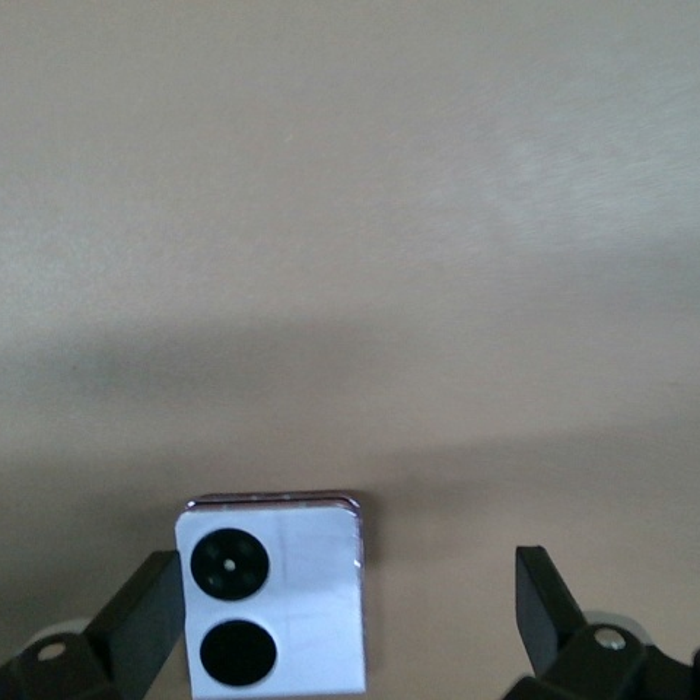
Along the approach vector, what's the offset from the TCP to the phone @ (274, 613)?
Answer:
Roughly 6.0 centimetres.
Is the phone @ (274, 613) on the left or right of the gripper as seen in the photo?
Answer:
Left.
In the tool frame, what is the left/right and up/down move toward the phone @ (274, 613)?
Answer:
Left: 3.4 centimetres and down: 5.4 centimetres.
